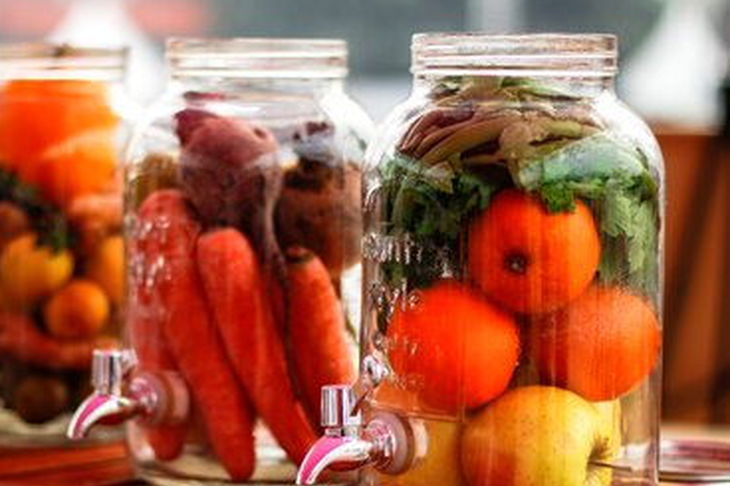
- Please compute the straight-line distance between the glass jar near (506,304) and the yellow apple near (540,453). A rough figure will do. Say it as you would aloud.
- Eight centimetres
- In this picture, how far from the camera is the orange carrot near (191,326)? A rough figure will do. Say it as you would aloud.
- One hundred sixty-six centimetres
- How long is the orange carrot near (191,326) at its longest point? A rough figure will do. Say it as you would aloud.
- Sixteen centimetres
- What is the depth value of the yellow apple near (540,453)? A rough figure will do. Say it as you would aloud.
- One hundred forty-seven centimetres
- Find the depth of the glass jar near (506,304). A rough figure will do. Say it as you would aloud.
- One hundred forty-eight centimetres
